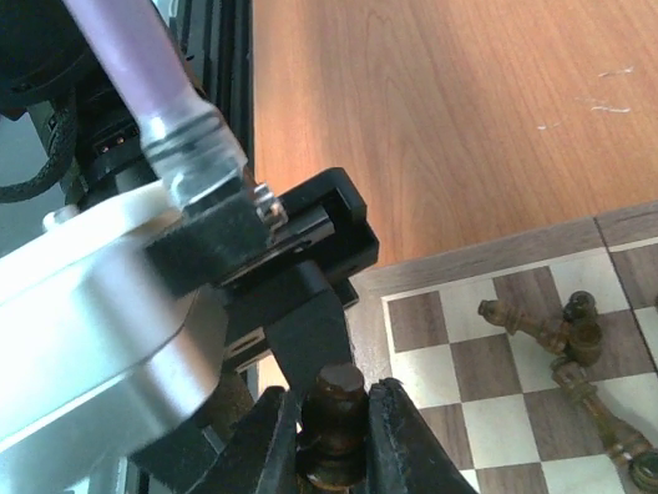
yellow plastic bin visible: No
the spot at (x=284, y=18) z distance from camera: 47.1 cm
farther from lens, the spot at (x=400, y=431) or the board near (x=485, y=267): The board near (x=485, y=267)
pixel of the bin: No bin in view
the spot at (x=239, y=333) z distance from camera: 11.9 cm
